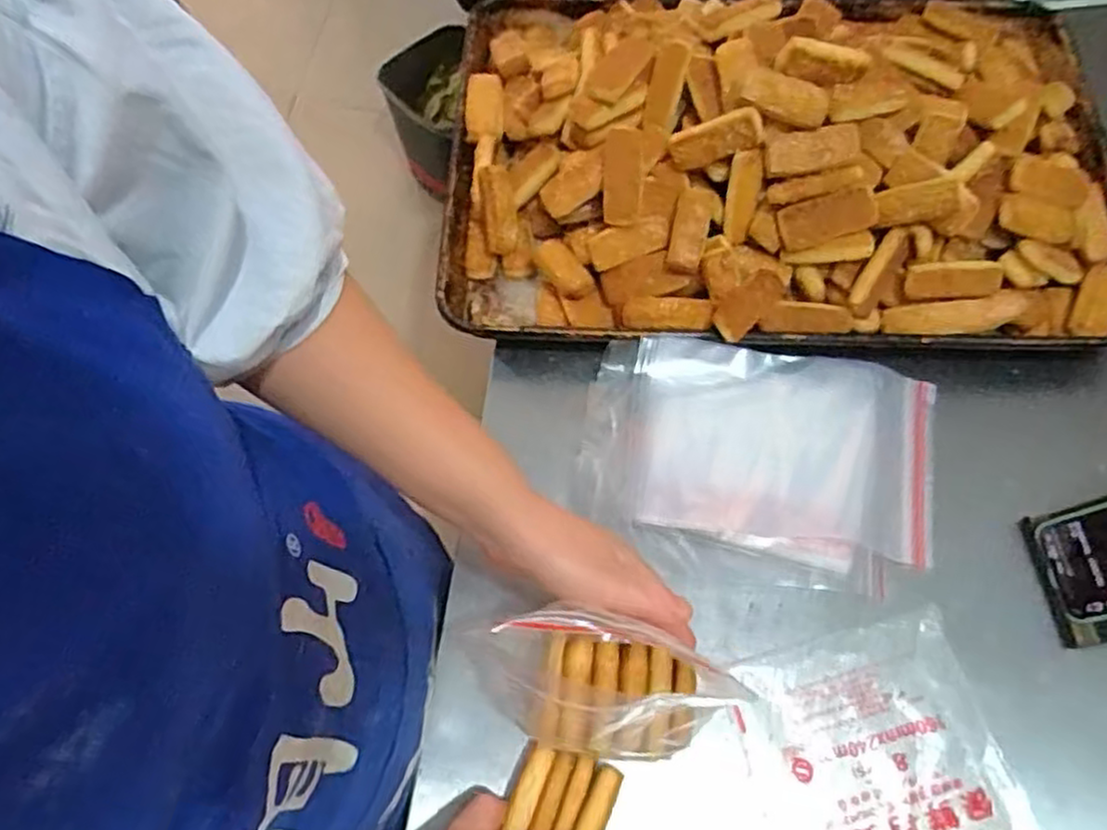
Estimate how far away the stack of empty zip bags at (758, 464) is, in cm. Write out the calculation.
Edge pixels: (583, 442), (932, 488)
Actual size ≈ 27.7 cm
Apparent size = √((932 - 583)² + (488 - 442)²) = 352 px
Focal length ≈ 730 px
Distance = focal length × actual size / apparent size = 730 × 27.7 / 352 = 57.4 cm
